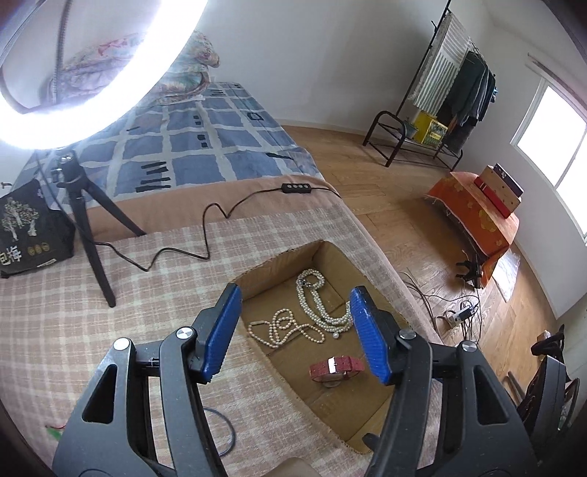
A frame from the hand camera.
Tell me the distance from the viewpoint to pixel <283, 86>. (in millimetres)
1331 millimetres.
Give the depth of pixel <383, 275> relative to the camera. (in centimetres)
38.5 centimetres.
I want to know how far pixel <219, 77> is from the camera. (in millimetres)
1097 millimetres.
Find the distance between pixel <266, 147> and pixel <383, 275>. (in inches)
19.0 inches.
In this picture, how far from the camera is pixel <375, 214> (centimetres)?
112.3 centimetres.
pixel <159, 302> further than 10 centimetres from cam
Yep.
